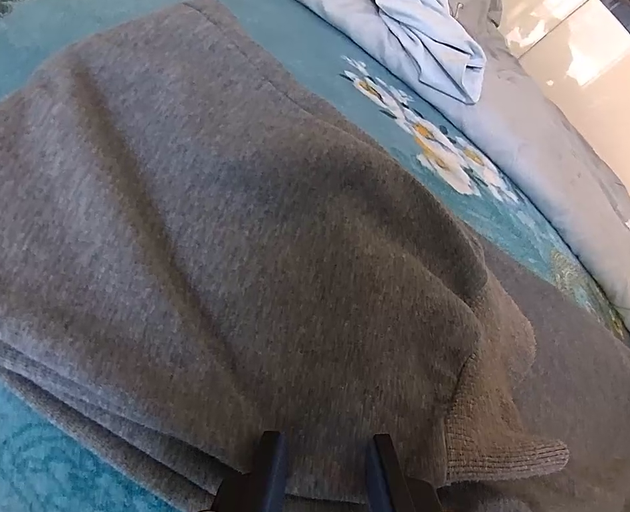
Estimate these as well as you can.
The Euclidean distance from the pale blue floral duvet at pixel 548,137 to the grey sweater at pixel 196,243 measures 63.7 cm.
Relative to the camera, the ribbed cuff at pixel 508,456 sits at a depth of 12.7 cm.
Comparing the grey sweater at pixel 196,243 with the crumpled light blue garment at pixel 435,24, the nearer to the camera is the grey sweater.
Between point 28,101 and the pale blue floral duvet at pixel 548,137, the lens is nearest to point 28,101.
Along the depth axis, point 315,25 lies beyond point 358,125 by 10.4 cm.
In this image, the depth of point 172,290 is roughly 11.4 cm.
